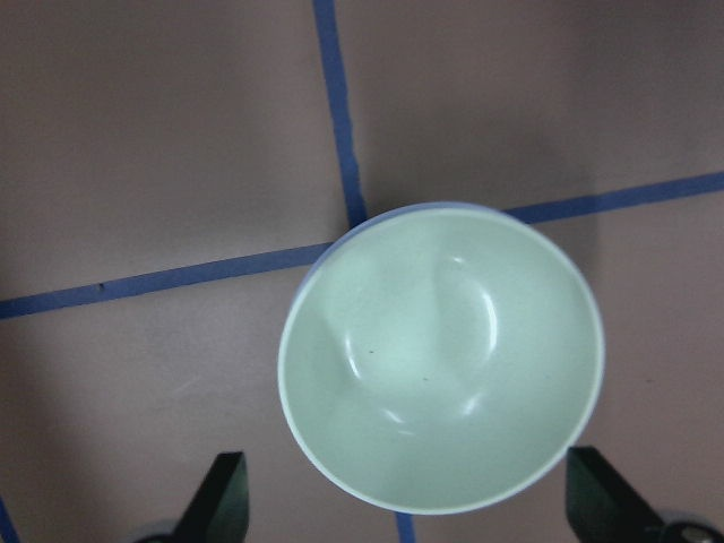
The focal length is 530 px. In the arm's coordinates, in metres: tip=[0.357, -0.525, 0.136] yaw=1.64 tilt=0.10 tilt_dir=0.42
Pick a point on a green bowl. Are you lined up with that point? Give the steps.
Green bowl: pixel (441, 351)
Spot straight below the gripper: (378, 332)
Gap right in the picture ≈ 0.034 m
Gap up in the picture ≈ -0.012 m
Picture right, in the arm's axes = (cos(yaw), sin(yaw)) = (cos(1.64), sin(1.64)) = (-0.069, 0.998)
Picture up, in the arm's axes = (-sin(yaw), cos(yaw)) = (-0.998, -0.069)
Move = gap right × picture right + gap up × picture up = 0.034 × (-0.069, 0.998) + (-0.012) × (-0.998, -0.069) = (0.010, 0.035) m
Target = tip + move = (0.357, -0.525) + (0.010, 0.035) = (0.367, -0.490) m
Length of the move = √(0.010² + 0.035²) = 0.036 m
Lined up (within 0.02 m)? 0.036 ≥ 0.02, so no
